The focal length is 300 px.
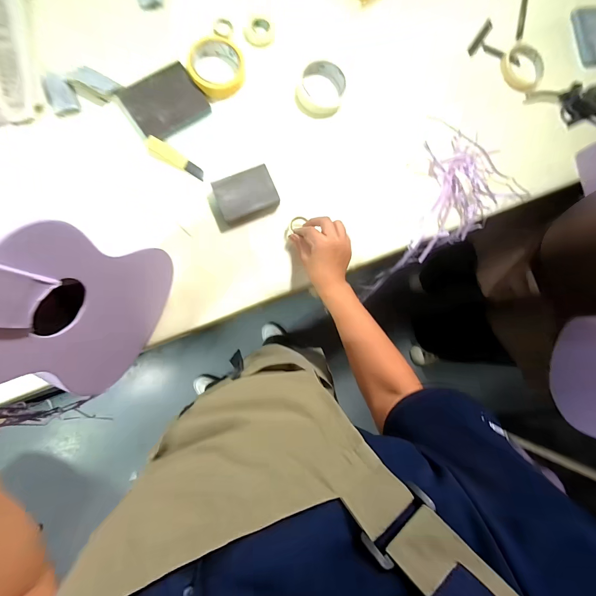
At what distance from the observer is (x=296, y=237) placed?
1.586 ft

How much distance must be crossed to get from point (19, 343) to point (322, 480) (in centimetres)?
27.5

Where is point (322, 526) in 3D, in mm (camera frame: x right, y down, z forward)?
(12, 116, 152)

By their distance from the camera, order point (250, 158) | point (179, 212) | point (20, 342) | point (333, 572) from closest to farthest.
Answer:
point (333, 572), point (20, 342), point (179, 212), point (250, 158)

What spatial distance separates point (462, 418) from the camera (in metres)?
0.264

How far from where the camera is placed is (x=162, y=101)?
48.4 cm

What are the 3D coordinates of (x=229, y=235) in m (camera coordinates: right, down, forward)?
(-0.114, -0.105, 0.501)

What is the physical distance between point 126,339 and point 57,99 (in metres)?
0.401

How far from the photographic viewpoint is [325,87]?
52.4 centimetres

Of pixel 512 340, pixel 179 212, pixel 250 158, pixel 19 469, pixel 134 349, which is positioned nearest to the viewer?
pixel 134 349

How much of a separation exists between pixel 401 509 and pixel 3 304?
302 mm

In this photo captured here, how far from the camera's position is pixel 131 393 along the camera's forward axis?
116.7 centimetres

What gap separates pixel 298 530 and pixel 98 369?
32.6 cm

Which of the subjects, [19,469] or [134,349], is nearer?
[134,349]

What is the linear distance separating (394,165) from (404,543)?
583 mm

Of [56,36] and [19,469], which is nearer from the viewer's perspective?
[56,36]

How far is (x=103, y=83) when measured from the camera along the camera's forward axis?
1.533 ft

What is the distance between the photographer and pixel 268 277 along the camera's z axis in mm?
498

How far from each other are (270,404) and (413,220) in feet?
1.468

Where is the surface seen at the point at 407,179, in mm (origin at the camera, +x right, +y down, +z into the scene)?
(208, -224, 567)

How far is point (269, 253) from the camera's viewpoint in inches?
19.82

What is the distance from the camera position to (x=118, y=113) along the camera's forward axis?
486mm
